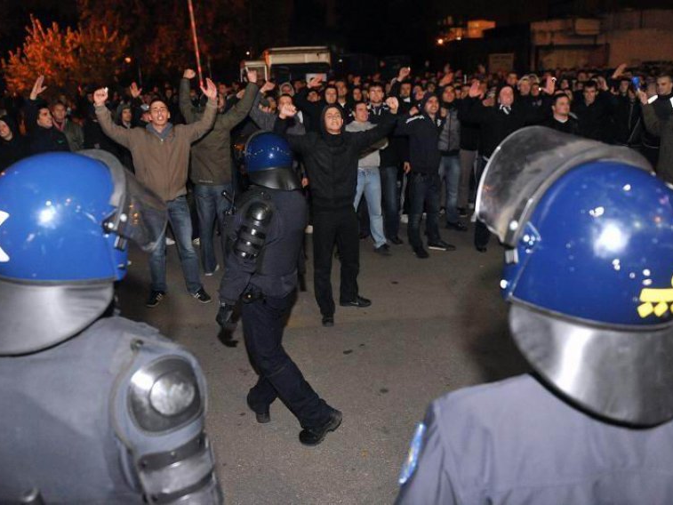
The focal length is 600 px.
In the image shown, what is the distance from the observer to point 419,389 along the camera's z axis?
469cm

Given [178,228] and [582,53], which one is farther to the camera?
[582,53]

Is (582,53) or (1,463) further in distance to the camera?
(582,53)

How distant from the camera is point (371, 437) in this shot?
4.10 meters

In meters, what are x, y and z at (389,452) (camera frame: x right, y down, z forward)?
(0.35, 1.32, 3.93)

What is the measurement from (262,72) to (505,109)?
11.9 m

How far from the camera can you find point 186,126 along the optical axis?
6.54 meters

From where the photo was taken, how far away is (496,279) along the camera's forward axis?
7.13 meters

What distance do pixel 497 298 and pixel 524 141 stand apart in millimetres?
5147

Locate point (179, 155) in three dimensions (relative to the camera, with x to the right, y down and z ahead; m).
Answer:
(-1.69, -1.05, 6.46)

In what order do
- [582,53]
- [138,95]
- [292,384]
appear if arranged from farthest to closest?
[582,53] → [138,95] → [292,384]

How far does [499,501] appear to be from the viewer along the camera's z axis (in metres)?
1.33

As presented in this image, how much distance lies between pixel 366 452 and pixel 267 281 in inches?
51.4

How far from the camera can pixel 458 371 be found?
4.97m

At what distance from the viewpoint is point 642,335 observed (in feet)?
4.37

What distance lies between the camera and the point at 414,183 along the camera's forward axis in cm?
815

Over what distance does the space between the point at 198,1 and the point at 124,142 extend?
27243 mm

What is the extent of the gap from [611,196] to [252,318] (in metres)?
2.88

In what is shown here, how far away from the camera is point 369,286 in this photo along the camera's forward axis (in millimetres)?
7020

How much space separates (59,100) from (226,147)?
4.58m

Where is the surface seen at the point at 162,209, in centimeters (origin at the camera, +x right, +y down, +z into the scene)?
(-63, -16, 217)

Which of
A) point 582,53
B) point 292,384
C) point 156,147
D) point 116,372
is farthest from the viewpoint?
point 582,53

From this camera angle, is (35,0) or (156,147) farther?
(35,0)
